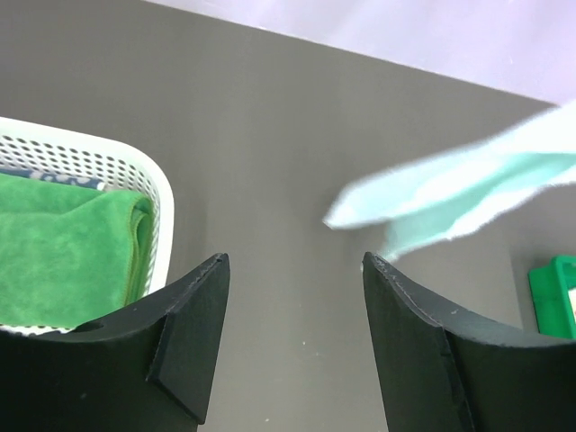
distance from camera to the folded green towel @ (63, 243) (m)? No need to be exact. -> Approximately 0.35 m.
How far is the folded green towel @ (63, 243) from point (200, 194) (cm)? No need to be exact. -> Approximately 16 cm.
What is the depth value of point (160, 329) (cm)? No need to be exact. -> Approximately 8 cm.
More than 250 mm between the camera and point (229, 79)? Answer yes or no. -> Yes.
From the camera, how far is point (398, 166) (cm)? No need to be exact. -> Approximately 56 cm.
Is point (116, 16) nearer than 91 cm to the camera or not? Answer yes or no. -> Yes.
